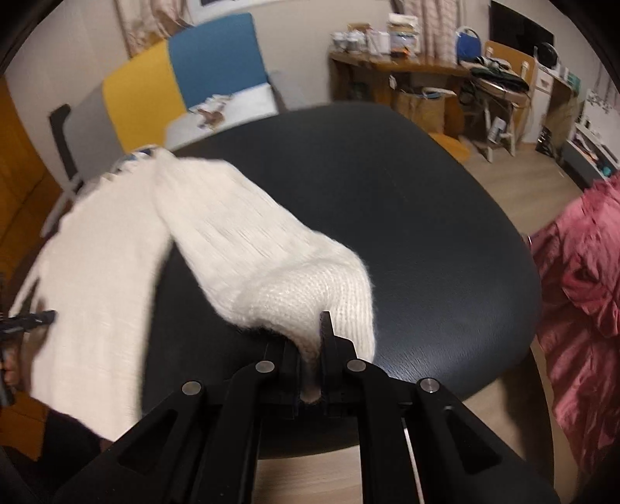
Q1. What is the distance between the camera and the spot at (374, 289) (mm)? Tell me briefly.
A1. The spot at (374, 289) sits about 199 millimetres away.

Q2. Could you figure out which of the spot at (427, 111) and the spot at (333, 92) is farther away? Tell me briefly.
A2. Farther: the spot at (333, 92)

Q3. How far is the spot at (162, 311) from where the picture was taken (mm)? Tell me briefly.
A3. Roughly 211 millimetres from the viewpoint.

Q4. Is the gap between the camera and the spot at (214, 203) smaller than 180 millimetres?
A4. no

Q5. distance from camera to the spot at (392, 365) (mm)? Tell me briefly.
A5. Its depth is about 161 millimetres.

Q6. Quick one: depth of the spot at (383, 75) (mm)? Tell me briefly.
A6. It's about 723 millimetres away.

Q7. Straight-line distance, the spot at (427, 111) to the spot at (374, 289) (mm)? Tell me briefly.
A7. Close to 1049 millimetres.

